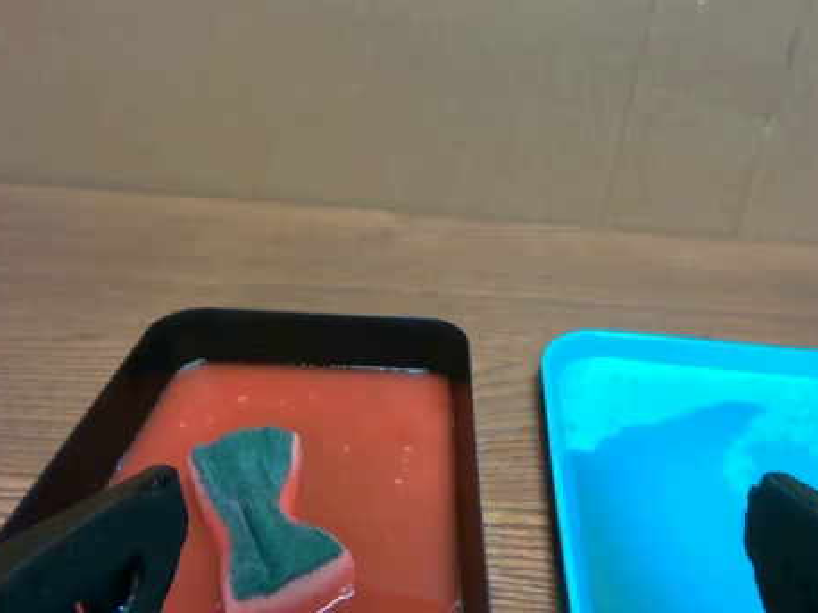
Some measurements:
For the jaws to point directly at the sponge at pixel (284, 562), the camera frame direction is down.
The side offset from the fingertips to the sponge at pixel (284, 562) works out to 7.1 centimeters left.
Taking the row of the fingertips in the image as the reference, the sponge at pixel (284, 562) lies below it.
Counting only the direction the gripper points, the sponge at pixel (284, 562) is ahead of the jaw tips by 8.5 centimeters.
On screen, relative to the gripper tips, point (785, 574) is lower.
